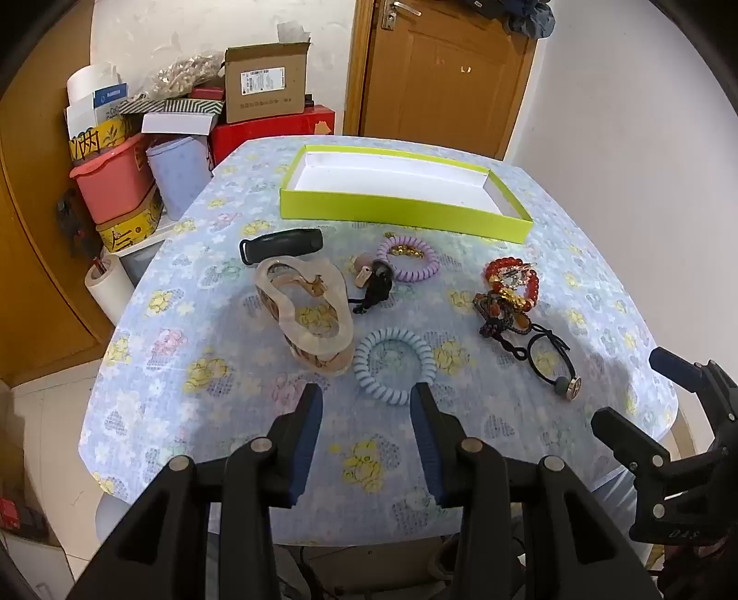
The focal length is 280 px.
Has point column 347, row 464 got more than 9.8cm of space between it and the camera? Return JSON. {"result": true}
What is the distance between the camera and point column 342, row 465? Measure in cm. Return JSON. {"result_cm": 13.6}
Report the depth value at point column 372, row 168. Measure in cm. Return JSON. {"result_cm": 36.3}
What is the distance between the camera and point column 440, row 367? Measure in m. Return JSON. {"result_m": 0.182}
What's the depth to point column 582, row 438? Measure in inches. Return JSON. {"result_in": 5.9}
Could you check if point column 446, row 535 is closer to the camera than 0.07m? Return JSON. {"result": false}
